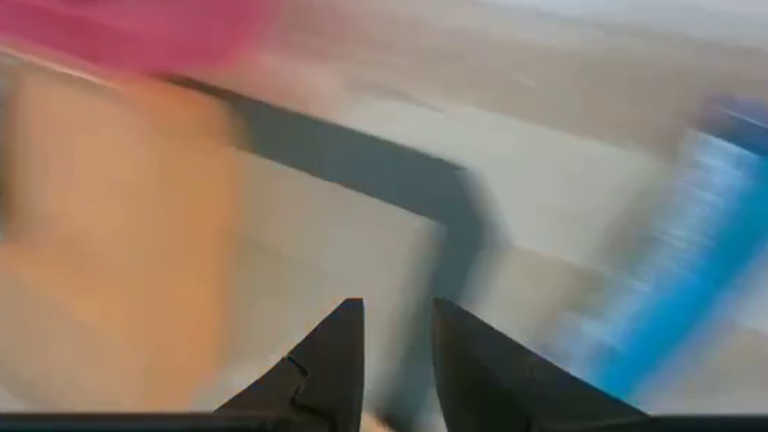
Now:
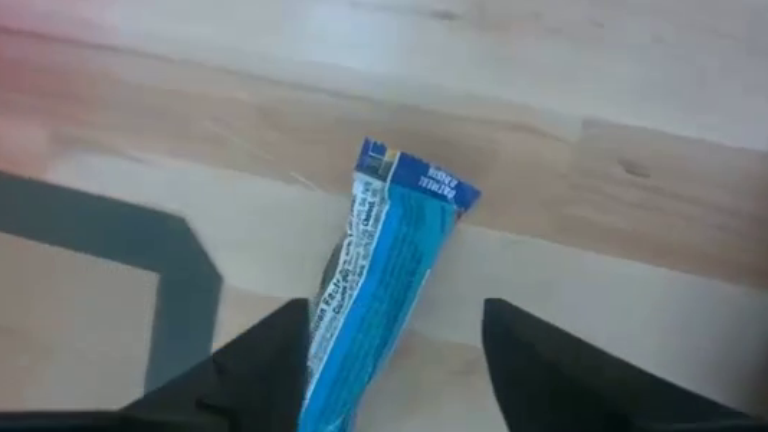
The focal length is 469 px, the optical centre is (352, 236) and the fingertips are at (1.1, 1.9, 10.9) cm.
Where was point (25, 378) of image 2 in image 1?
[305, 302]
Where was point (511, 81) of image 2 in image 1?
out of view
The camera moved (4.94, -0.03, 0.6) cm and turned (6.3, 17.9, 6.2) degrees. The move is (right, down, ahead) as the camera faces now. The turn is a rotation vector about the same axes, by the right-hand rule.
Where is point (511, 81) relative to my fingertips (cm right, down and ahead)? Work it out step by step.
Same point in image 1: out of view, so can't triangulate
Depth by eye ≈ 15.5 cm
Right of the camera = (x - centre x) · depth / focal length = (511 - 352) · 15.5 / 469 = 5.3 cm
Down from the camera = (y - centre y) · depth / focal length = (81 - 236) · 15.5 / 469 = -5.1 cm
From the fingertips = (right, down, depth) - fingertips = (5.3, -5.1, 15.5) - (1.1, 1.9, 10.9) = (4.2, -7.0, 4.6) cm
Is that point where the fingertips would close? no
